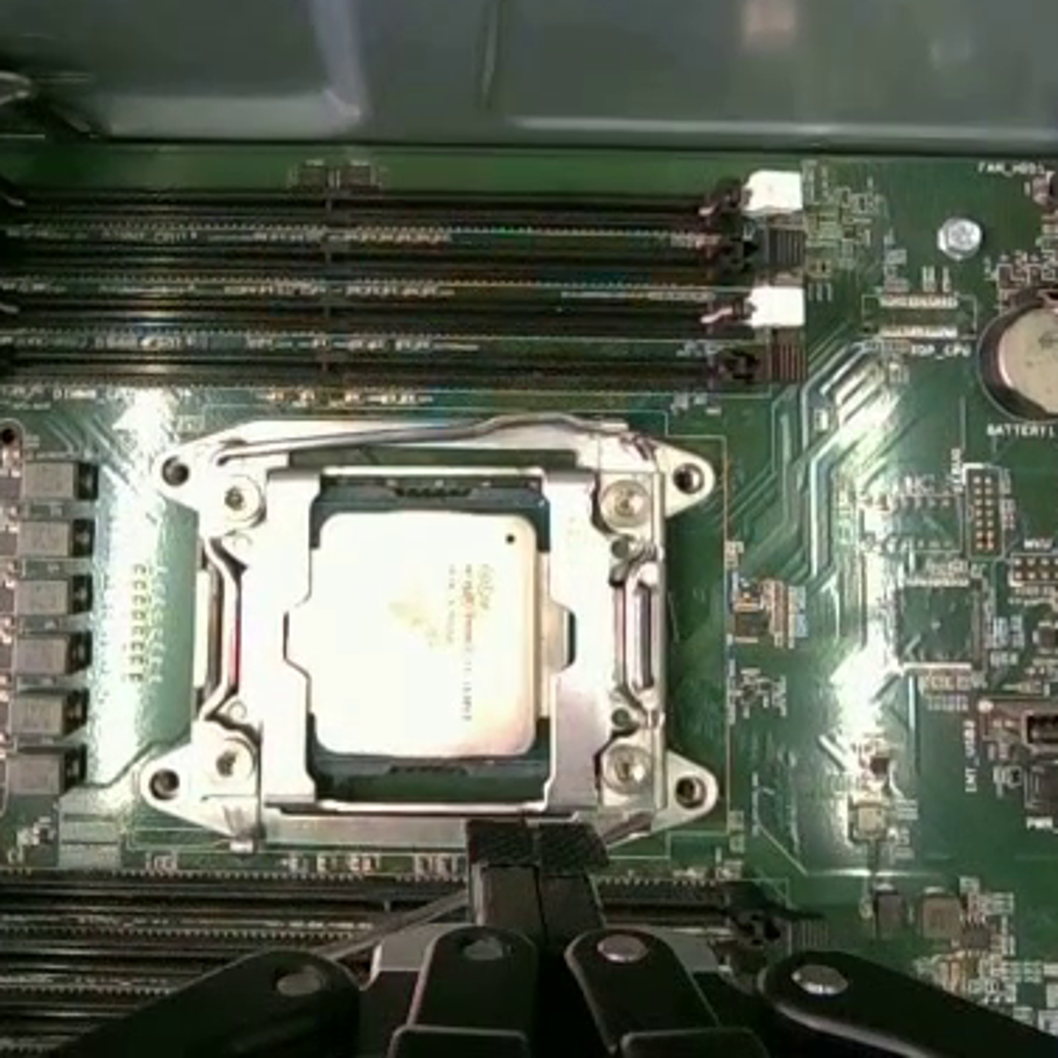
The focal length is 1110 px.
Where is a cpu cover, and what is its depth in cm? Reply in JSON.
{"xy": [624, 621], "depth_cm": 19.6}
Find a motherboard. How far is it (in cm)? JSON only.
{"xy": [899, 557], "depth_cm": 20.4}
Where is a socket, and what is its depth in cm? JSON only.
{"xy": [427, 621], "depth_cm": 19.4}
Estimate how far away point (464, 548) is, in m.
0.196
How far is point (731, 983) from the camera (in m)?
0.108
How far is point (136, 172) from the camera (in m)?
0.211
